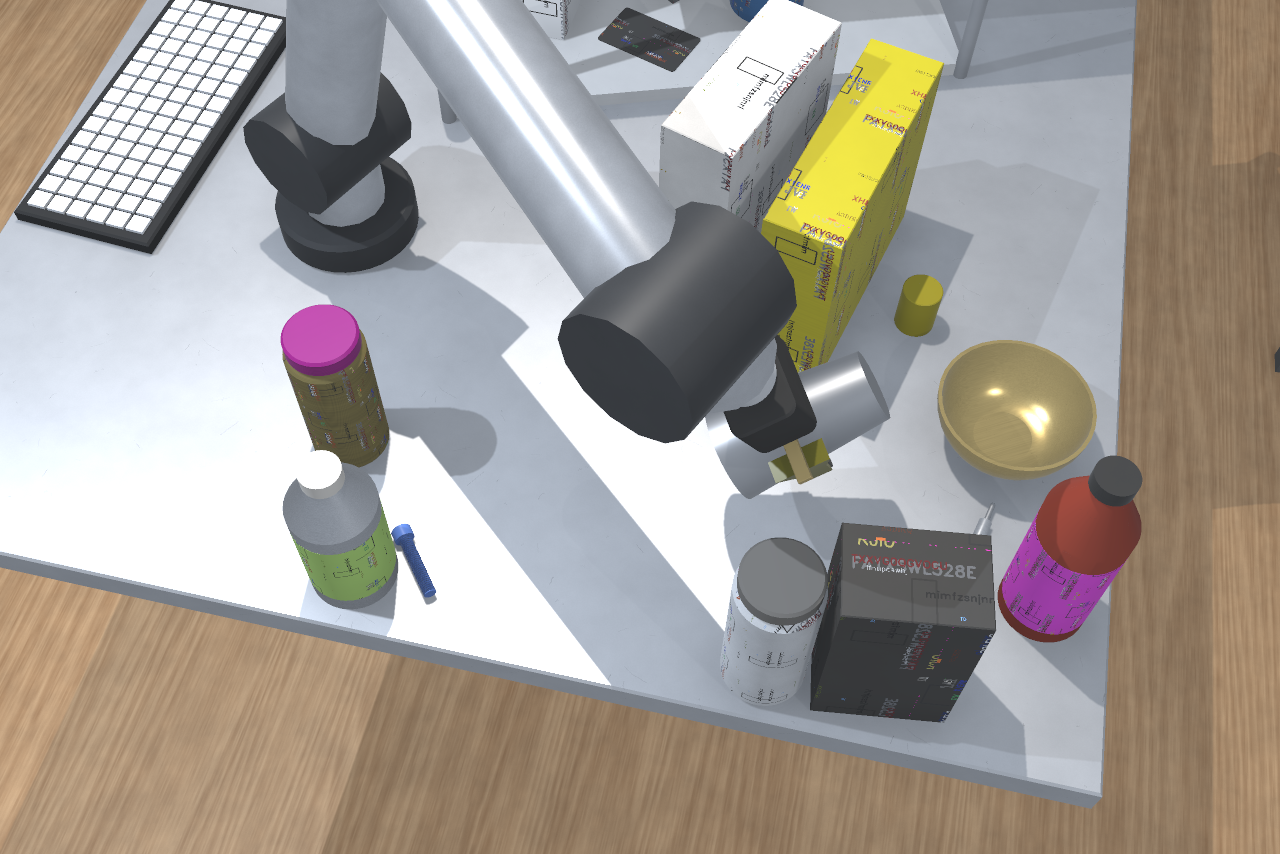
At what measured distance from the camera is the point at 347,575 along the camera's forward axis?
95.8cm

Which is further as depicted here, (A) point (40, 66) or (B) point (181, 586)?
(A) point (40, 66)

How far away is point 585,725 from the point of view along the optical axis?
1.90 meters

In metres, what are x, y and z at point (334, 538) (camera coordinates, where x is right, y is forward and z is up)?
(-0.205, 0.916, -0.075)

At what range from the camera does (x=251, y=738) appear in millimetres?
1888

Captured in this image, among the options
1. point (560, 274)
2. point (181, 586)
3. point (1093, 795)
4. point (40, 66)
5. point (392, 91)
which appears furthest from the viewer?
point (40, 66)

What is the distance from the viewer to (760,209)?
3.476ft

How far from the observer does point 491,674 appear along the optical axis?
1.00 meters

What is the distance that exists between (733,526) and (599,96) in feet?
1.52

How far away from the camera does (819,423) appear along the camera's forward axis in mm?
934

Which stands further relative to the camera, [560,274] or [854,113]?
[560,274]

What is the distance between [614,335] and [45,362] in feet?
2.07

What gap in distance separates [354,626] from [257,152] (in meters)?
0.40

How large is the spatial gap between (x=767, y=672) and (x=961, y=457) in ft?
0.84

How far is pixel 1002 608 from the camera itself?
3.296 ft

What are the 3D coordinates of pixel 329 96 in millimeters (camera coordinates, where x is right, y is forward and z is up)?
(-230, 1009, 245)

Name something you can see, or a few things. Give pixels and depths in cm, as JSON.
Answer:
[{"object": "bottle", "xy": [1072, 551], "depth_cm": 89.0}, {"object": "keyboard", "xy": [157, 124], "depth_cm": 124.2}]

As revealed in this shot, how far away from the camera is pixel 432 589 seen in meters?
1.00
